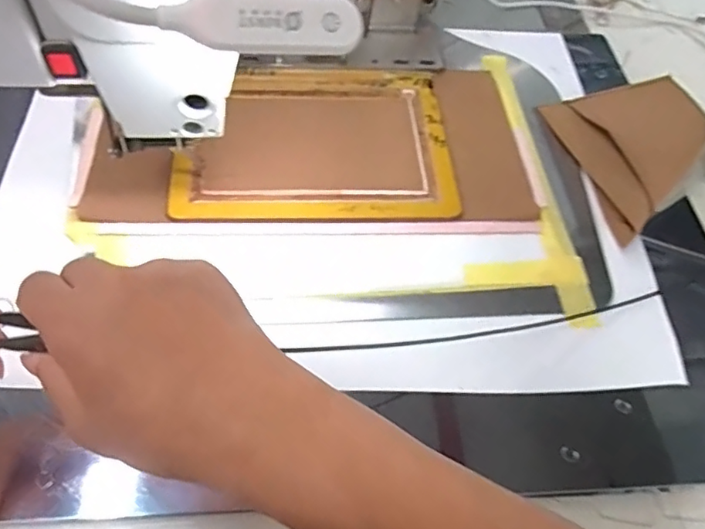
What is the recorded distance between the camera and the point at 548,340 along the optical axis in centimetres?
39.3

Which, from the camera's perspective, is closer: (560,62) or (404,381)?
(404,381)

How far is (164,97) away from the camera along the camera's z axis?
13.29 inches

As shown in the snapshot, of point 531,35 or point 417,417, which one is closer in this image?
point 417,417

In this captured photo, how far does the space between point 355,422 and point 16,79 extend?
0.909ft

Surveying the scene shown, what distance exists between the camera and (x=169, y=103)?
0.342 m

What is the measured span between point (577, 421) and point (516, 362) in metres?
0.054

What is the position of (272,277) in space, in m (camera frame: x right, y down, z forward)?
(-0.059, 0.010, 0.409)

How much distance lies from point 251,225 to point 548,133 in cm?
29.1

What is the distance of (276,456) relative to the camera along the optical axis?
0.208m

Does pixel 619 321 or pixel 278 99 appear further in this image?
pixel 278 99

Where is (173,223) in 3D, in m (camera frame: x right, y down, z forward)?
(-0.136, -0.031, 0.422)

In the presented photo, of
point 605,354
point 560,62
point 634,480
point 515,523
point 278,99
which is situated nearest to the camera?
point 515,523

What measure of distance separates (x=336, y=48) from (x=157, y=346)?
18.5 centimetres

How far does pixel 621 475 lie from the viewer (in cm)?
36.5

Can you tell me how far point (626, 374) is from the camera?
397 mm

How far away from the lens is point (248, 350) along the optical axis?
229 millimetres

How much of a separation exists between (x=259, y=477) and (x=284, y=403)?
0.092 ft

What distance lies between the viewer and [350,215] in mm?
442

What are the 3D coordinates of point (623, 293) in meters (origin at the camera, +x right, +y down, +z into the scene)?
(0.202, 0.022, 0.429)

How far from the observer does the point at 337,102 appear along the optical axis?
51.0cm

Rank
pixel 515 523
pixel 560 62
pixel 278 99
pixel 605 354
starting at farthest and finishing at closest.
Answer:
pixel 560 62 → pixel 278 99 → pixel 605 354 → pixel 515 523

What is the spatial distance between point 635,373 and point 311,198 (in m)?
0.265
